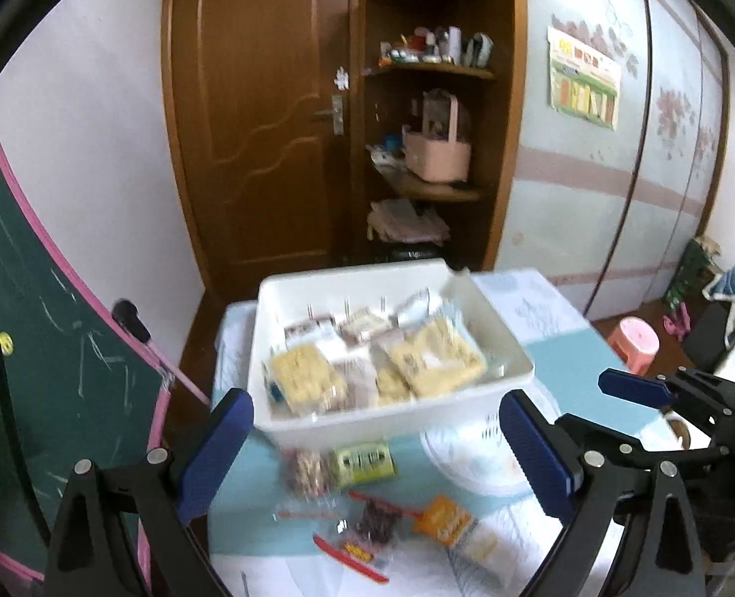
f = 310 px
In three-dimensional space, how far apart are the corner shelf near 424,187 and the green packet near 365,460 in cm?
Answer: About 86.8 cm.
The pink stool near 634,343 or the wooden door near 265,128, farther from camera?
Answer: The wooden door.
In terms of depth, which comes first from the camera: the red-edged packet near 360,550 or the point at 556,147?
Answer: The red-edged packet near 360,550.
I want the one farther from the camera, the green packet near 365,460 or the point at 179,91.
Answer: The point at 179,91.
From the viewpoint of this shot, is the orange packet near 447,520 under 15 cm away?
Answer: No.
